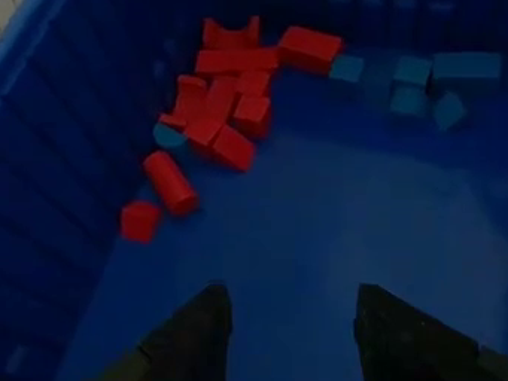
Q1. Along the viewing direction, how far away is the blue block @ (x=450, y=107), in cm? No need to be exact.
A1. 45 centimeters from the camera.

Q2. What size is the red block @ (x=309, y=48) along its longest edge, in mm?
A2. 60 millimeters.

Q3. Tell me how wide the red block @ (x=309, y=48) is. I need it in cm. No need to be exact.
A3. The red block @ (x=309, y=48): about 4 centimeters.

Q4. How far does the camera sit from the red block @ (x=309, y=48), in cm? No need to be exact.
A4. Roughly 48 centimeters.

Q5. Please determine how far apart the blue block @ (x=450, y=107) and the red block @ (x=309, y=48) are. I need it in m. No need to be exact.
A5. Estimated: 0.15 meters.

